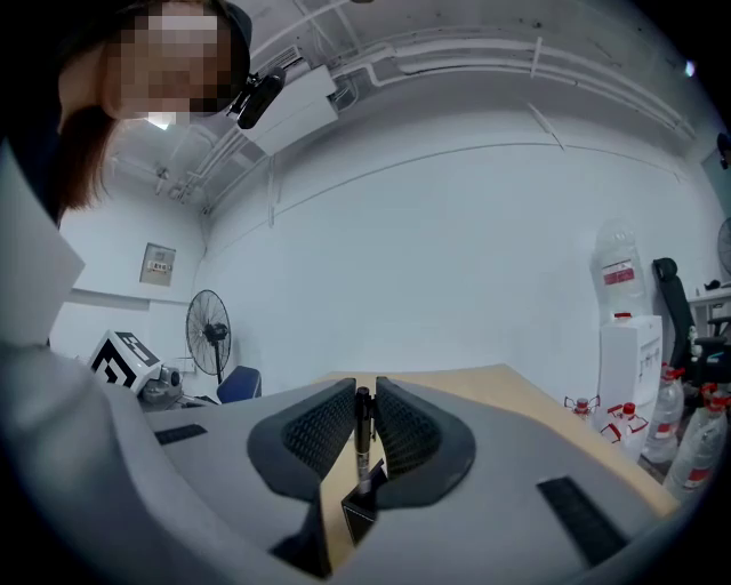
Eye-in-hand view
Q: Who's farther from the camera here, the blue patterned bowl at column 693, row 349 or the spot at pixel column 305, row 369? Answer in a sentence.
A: No blue patterned bowl in view, so I can't say.
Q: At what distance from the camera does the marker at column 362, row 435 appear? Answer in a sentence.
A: I'd estimate 0.3 feet.
